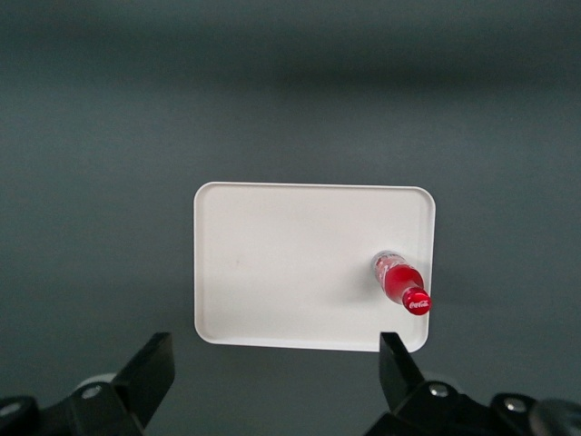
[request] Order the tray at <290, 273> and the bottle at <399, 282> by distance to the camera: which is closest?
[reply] the bottle
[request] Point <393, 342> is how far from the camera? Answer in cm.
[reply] about 12.7 centimeters
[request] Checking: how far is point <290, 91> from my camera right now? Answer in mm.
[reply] about 546 millimeters
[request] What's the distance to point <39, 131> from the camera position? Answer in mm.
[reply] about 572 millimeters
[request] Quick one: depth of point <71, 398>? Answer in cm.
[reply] about 9.4 centimeters
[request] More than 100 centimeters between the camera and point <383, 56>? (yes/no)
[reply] no
